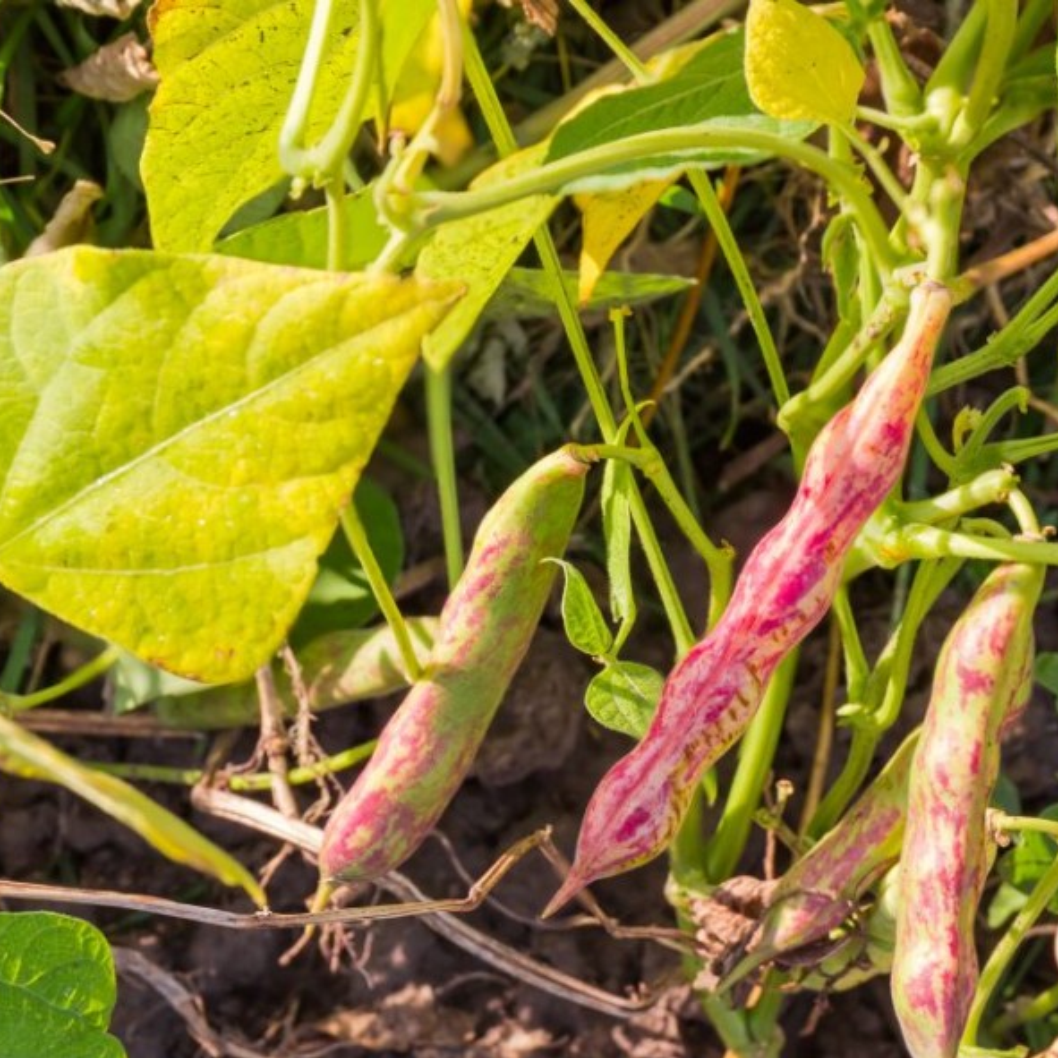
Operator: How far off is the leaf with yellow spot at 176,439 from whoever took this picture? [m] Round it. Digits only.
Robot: 0.42
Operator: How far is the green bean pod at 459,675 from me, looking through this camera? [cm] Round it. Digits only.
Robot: 48
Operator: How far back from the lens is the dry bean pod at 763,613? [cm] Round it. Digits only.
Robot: 43
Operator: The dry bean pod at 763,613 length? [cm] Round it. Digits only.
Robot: 13
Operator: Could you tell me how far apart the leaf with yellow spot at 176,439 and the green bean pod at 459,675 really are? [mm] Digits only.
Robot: 86
